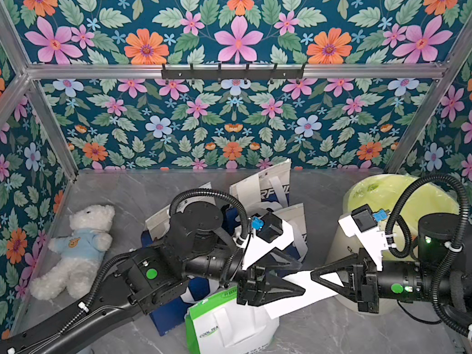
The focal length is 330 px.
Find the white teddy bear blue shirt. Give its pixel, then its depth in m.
(80, 251), 0.942 m
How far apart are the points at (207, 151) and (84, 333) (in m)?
0.87
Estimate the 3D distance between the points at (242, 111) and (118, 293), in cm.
78.5
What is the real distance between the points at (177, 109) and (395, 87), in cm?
67.1
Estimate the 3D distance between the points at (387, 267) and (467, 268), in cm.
9.8
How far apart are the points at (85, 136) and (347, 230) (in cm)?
95.4
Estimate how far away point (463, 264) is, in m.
0.41
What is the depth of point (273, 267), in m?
0.57
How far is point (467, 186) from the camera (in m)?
0.91
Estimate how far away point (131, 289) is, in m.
0.45
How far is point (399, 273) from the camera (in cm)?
47.5
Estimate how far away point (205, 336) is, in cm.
68.9
